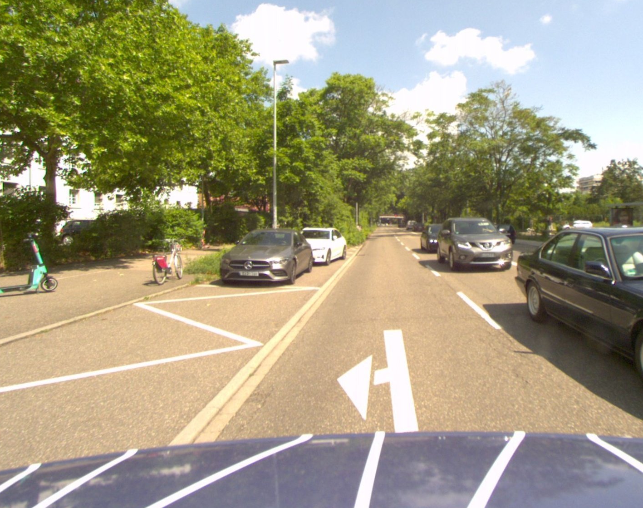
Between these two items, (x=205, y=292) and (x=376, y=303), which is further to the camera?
(x=205, y=292)

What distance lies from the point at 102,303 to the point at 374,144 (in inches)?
1174

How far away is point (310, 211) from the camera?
2168cm

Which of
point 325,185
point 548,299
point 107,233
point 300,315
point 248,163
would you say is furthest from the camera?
point 248,163

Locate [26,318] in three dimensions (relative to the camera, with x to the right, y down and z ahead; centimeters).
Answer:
(-482, 103, 780)

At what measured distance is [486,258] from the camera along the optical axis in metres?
11.2

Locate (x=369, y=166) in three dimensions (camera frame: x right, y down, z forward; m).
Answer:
(5.02, -8.70, 40.41)

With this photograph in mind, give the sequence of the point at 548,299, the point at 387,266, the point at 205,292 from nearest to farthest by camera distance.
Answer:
the point at 548,299, the point at 205,292, the point at 387,266

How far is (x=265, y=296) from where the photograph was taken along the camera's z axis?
1009 centimetres

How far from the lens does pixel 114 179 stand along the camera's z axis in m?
24.1

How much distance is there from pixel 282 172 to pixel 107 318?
11304mm

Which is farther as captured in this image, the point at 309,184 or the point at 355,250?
the point at 355,250

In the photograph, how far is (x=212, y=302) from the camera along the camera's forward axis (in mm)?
9420

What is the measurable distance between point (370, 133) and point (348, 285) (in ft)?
101

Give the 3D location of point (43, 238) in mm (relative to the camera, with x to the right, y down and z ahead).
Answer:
(-8342, -546, 14100)

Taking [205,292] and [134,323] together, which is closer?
[134,323]

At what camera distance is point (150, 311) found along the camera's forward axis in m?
8.46

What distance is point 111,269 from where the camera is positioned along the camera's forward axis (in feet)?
46.8

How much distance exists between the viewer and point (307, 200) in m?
21.2

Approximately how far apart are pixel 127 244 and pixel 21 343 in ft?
40.8

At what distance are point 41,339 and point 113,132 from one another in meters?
8.79

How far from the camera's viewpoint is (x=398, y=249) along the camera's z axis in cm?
2341

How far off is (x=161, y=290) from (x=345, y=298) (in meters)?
4.50
